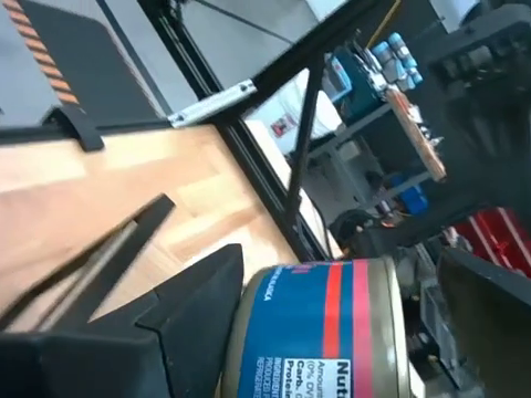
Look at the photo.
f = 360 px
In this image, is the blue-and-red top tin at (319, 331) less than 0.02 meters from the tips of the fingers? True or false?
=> False.
